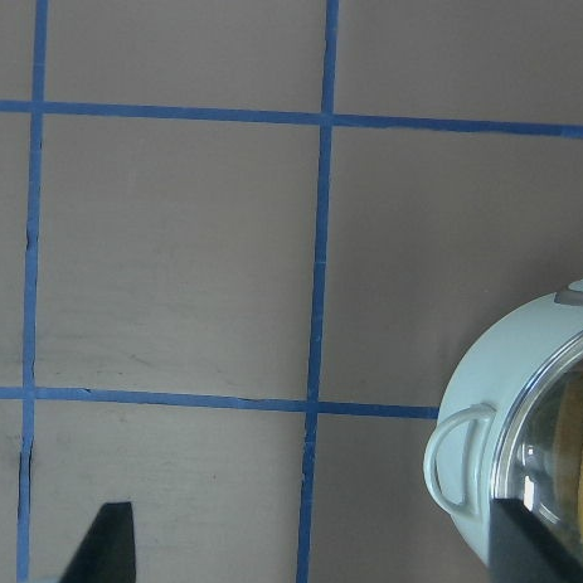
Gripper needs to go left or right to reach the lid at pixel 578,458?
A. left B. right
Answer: B. right
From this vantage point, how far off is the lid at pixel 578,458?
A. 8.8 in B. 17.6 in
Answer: B. 17.6 in
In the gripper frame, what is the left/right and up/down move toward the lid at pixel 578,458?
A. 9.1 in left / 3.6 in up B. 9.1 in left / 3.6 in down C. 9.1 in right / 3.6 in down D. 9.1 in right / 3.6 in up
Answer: C. 9.1 in right / 3.6 in down
